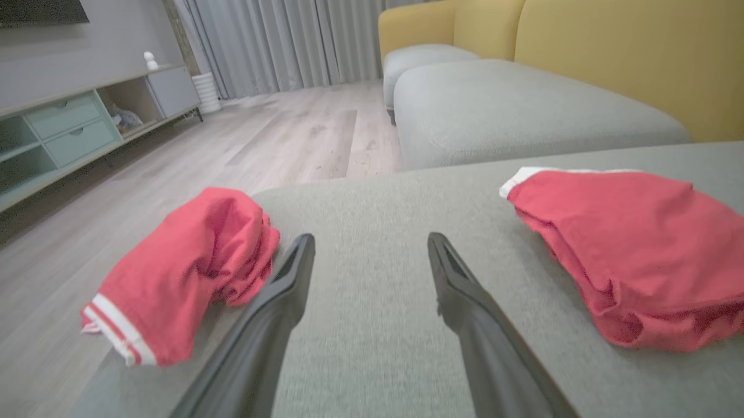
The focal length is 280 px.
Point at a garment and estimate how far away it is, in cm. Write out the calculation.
Position in the image: (197, 265)
Opposite edges: (114, 347), (260, 208)
Span in the image = sqrt((260 - 114)**2 + (347 - 208)**2) = 202 px
True span ~ 16.0 cm
Distance = focal length * true span / span in the image = 280 * 16.0 / 202 = 22.2 cm
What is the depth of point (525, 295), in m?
0.216
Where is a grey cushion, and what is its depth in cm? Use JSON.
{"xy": [484, 109], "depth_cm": 67.4}
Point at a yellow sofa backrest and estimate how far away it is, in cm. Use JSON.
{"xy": [654, 50], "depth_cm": 65.4}
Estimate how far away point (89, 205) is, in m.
1.411
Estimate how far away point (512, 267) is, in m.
0.240
